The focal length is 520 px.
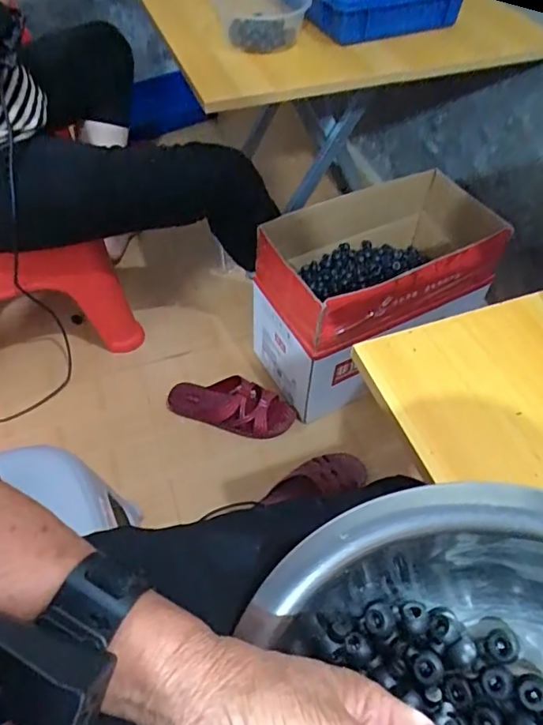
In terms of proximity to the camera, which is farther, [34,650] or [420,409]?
[420,409]

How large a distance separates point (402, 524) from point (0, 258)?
743mm

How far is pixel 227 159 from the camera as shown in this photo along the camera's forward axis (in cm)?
77.5

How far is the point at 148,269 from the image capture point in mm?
1232

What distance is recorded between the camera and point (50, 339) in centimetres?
107.3

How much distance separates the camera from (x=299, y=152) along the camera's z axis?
4.746ft

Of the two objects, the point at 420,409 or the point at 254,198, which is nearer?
the point at 420,409

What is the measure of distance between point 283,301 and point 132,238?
1.739ft

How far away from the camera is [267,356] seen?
1.005 metres

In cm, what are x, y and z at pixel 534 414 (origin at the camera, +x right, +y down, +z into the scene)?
(20.1, 3.9, 39.4)

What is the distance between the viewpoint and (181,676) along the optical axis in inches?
9.68

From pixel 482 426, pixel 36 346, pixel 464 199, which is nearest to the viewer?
pixel 482 426

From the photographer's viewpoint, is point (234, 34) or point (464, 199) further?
point (464, 199)

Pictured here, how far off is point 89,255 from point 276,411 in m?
0.416

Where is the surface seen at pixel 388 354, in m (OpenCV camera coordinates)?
(0.097, -0.007, 0.428)

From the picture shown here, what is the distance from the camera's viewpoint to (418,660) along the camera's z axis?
30.0 centimetres

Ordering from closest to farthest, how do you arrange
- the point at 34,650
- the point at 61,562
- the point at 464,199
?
the point at 34,650
the point at 61,562
the point at 464,199

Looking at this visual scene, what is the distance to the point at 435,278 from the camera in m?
0.817

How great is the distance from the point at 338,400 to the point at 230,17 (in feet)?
2.198

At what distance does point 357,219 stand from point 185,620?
811 mm

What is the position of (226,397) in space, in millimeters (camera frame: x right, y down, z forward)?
(-82, 65, 949)

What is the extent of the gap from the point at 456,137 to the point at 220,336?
67.0cm

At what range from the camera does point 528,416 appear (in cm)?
39.1
